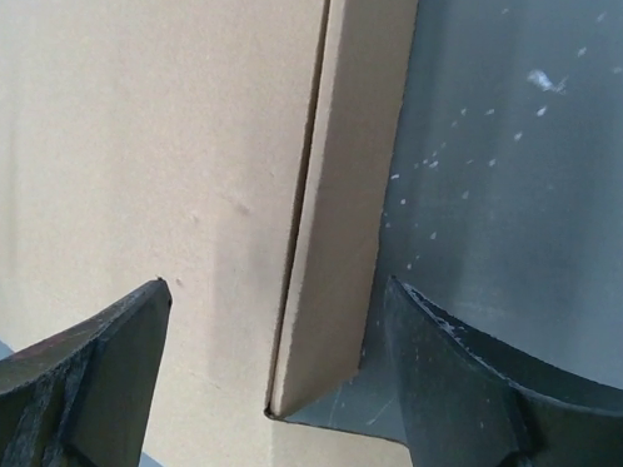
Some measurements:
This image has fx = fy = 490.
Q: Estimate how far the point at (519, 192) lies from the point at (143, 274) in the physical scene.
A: 15.7 cm
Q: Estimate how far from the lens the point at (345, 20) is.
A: 15.5 cm
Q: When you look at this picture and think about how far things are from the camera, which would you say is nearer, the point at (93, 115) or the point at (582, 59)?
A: the point at (582, 59)
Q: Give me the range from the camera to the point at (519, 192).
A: 18.5 cm
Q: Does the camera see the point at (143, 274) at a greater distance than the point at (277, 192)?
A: yes
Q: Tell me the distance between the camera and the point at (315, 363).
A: 18.8 cm
